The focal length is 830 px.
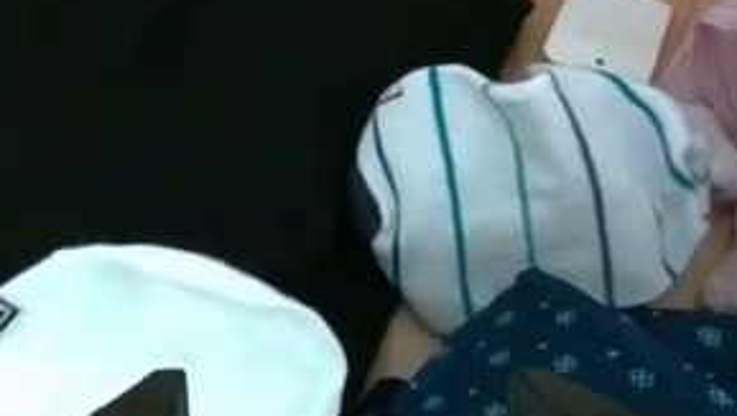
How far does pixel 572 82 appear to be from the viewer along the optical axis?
22.8 centimetres

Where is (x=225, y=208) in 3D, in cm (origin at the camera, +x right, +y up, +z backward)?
(-4.5, 0.0, -25.3)

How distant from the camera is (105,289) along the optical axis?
0.548 feet

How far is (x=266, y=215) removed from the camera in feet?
0.83

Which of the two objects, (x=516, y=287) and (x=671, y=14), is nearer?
(x=516, y=287)

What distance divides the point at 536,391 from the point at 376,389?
143 millimetres

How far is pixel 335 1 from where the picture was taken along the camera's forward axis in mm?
294

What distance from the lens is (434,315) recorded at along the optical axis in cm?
24.7

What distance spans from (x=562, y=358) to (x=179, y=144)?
142mm

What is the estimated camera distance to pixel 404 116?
239 millimetres

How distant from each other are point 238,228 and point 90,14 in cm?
10.3

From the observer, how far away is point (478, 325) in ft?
0.67

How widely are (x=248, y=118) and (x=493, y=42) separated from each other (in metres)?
0.09

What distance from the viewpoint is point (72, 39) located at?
28.3cm

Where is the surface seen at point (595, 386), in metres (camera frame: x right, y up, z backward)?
(0.047, -0.038, -0.177)

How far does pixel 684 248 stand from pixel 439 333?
73 mm

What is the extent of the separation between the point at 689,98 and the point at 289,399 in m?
0.17

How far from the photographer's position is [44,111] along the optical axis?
266mm

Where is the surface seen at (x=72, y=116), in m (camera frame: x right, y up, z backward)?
(-0.098, 0.031, -0.267)
